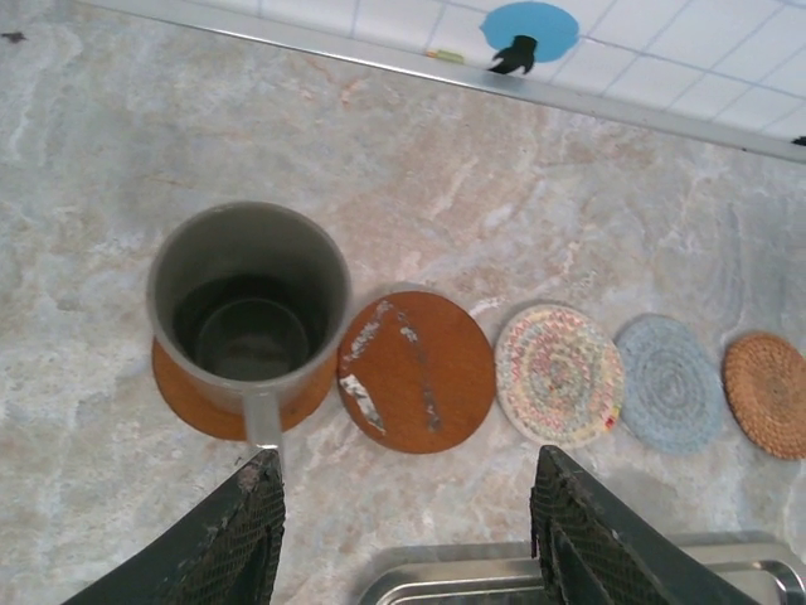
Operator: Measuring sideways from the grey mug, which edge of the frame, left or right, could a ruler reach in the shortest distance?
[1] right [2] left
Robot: [2]
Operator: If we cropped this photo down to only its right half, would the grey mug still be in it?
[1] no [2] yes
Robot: [1]
